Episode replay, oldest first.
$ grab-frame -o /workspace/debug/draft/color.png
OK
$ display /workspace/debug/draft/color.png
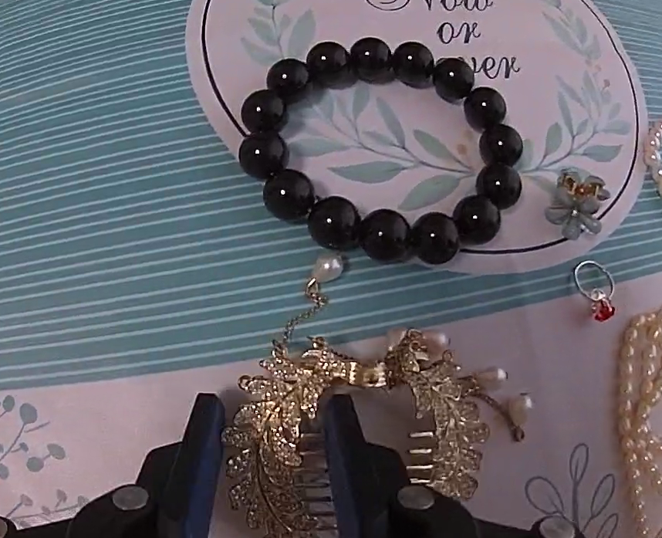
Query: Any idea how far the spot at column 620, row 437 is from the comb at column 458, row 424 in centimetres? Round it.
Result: 7 cm
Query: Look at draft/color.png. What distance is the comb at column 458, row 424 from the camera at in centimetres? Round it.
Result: 13 cm
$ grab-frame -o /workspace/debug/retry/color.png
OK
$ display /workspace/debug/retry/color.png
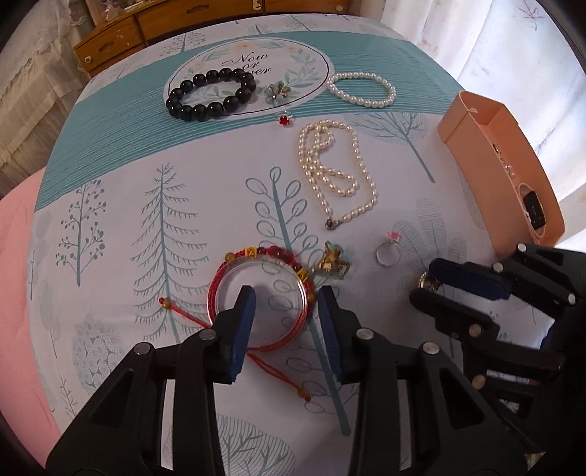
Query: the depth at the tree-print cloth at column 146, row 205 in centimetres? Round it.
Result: 15 cm
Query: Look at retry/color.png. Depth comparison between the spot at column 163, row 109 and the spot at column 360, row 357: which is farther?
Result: the spot at column 163, row 109
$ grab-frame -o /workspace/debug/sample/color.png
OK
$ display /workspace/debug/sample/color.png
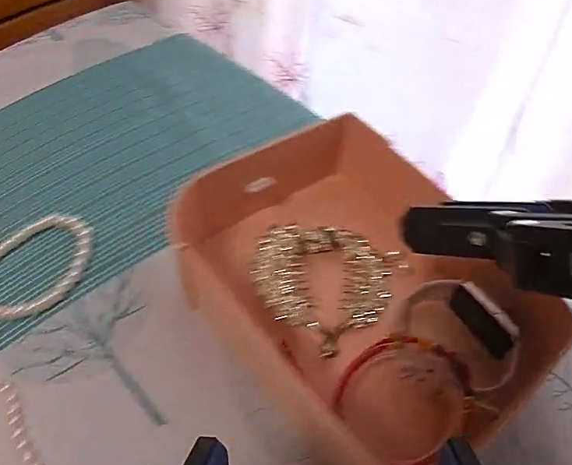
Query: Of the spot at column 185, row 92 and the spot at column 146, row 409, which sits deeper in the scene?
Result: the spot at column 185, row 92
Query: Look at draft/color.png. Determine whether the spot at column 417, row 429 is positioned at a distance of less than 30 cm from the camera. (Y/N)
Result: Y
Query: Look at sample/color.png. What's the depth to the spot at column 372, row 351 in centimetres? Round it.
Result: 20 cm
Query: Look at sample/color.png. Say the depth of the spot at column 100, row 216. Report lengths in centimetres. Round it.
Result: 27 cm
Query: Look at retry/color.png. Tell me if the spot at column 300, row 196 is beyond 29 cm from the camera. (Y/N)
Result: N
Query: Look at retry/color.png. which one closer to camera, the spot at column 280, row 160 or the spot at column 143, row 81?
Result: the spot at column 280, row 160
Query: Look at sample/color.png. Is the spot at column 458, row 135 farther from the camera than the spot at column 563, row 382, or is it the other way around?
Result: the spot at column 458, row 135
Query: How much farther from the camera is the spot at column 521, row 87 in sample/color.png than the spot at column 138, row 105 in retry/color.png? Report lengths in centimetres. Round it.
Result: 13 cm
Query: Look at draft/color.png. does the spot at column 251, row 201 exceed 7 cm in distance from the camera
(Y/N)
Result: Y
